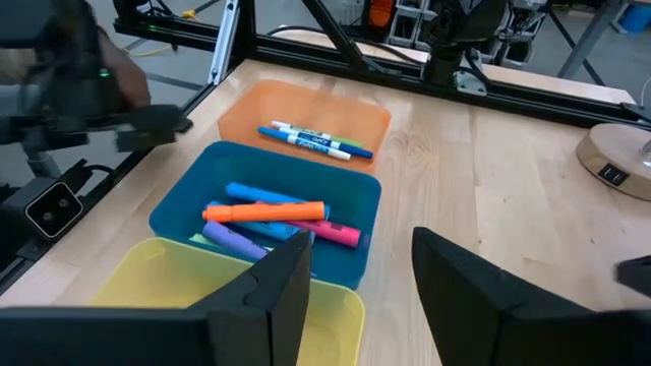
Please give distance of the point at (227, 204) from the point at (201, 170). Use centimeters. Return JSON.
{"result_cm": 5.0}
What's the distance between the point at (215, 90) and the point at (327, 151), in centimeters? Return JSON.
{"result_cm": 23.6}
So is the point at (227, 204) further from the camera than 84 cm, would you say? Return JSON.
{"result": false}
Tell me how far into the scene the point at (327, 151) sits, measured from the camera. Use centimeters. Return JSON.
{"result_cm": 44.5}
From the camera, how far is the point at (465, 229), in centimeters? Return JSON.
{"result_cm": 37.7}
